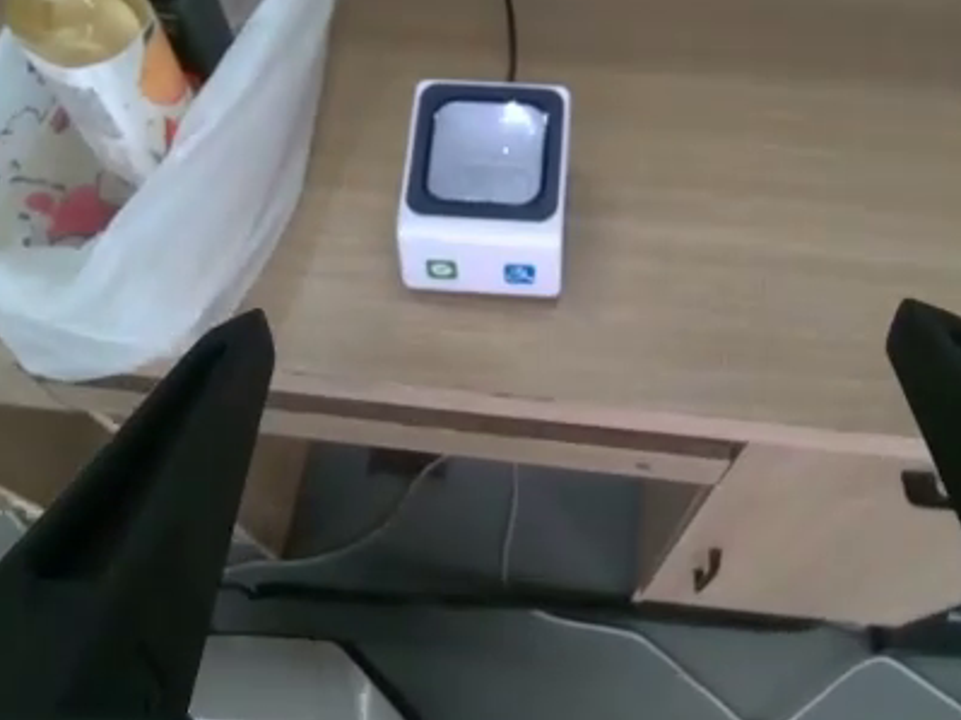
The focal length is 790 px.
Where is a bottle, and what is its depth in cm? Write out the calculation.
Pixel: (80, 22)
Edges: (44, 77), (149, 4)
Apparent size = sqrt((149 - 44)**2 + (77 - 4)**2) = 128 px
True size ~ 6.6 cm
Distance = focal length * true size / apparent size = 790 * 6.6 / 128 = 40.7 cm
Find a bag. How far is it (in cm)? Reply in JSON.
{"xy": [102, 275], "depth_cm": 37.9}
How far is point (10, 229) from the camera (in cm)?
45.5
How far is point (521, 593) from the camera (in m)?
1.097
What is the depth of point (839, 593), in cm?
86.3
